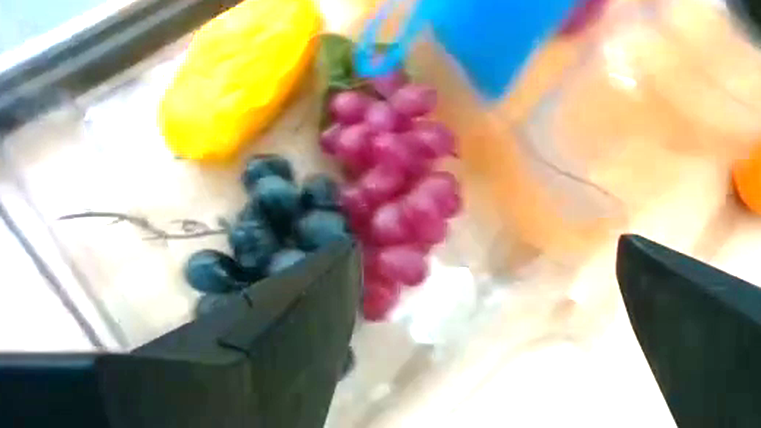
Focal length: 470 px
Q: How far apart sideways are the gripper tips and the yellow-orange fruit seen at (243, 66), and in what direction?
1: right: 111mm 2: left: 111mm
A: 2: left: 111mm
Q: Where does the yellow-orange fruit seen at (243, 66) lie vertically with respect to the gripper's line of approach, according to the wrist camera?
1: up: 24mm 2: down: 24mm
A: 1: up: 24mm
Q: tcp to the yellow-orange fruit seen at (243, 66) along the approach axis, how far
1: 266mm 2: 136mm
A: 2: 136mm
